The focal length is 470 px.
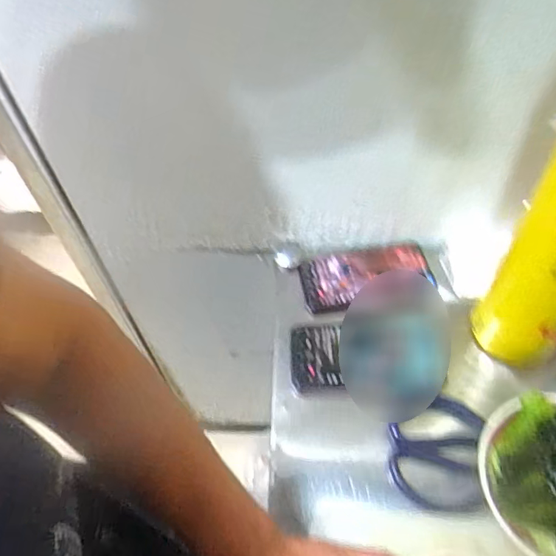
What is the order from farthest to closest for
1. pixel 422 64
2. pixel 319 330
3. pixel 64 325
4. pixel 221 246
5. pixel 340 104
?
pixel 221 246, pixel 319 330, pixel 340 104, pixel 422 64, pixel 64 325

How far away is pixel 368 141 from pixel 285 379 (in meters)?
0.274

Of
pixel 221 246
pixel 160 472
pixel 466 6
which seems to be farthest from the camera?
pixel 221 246

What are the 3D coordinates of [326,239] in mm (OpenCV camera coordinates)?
(64, -51, 613)

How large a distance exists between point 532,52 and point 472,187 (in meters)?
0.148

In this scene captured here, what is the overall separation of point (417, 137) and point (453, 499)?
0.356 meters

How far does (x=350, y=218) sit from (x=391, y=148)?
10.7 cm

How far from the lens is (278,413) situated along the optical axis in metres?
0.489

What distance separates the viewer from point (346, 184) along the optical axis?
550 mm

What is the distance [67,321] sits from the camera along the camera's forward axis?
0.291m

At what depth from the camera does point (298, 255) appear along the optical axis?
2.015 ft

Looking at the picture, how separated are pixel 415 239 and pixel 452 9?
0.269 meters

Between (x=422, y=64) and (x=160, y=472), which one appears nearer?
(x=160, y=472)

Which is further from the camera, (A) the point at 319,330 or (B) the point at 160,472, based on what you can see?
(A) the point at 319,330

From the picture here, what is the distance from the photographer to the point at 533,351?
492 millimetres

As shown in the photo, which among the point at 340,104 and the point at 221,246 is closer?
the point at 340,104

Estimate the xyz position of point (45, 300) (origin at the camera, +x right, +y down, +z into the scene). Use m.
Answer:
(-0.142, 0.014, 0.284)

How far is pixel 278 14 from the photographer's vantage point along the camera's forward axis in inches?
16.77

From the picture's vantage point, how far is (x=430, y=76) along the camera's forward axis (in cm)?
44.2

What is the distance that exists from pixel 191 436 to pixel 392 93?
368mm

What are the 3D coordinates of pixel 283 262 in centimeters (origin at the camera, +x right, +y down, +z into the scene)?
(0.7, -2.0, 60.2)

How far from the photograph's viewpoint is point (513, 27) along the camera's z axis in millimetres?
393

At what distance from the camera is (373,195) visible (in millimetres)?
554
